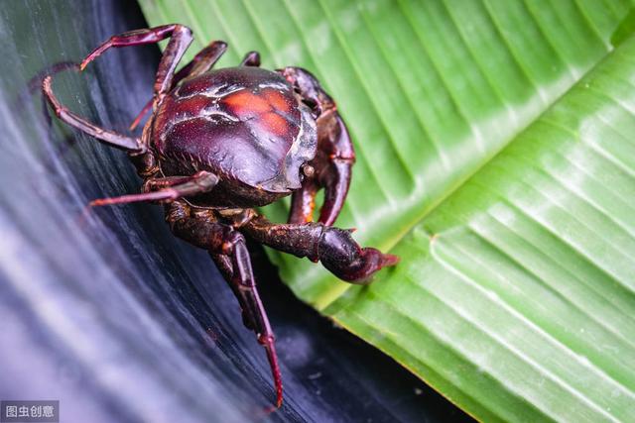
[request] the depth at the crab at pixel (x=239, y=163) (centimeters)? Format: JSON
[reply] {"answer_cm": 19.0}
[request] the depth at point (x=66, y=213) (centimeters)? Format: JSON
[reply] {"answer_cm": 15.0}
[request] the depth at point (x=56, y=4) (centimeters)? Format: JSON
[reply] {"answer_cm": 19.3}
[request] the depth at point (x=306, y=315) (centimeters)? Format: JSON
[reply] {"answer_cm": 22.7}
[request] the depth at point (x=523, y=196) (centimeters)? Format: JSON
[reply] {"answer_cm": 20.1}
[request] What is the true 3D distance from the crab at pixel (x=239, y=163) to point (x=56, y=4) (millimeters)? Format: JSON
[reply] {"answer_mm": 51}
